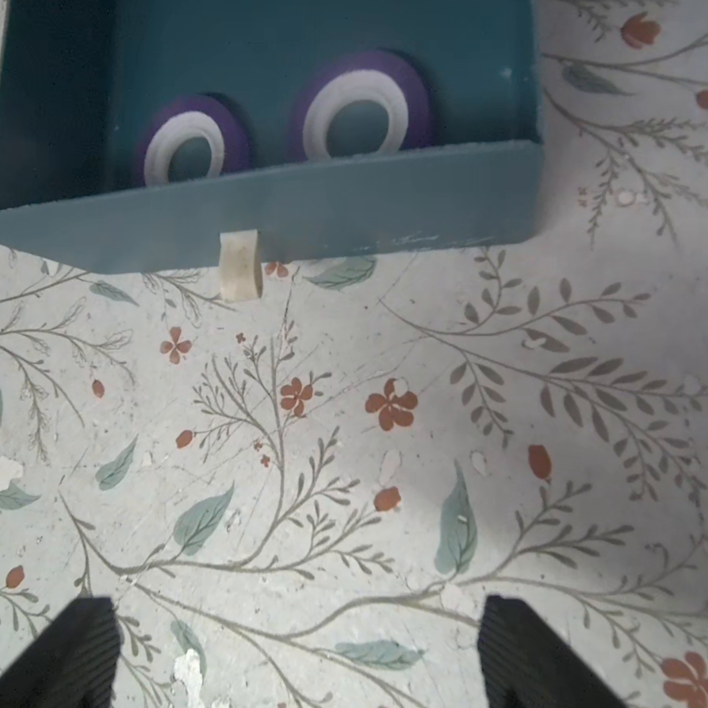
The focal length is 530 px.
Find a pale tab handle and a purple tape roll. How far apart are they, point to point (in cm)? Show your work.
Pale tab handle: at (241, 287), depth ≈ 17.4 cm
Purple tape roll: at (193, 118), depth ≈ 23.1 cm
Offset across the image ≈ 7.7 cm
Depth offset = 23.1 − 17.4 = 5.7 cm
Distance = √(offset across the image² + depth offset²) = √(7.7² + 5.7²) = 9.6 cm
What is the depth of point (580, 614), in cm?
15.5
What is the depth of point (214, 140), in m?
0.226
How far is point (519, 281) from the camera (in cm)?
17.8
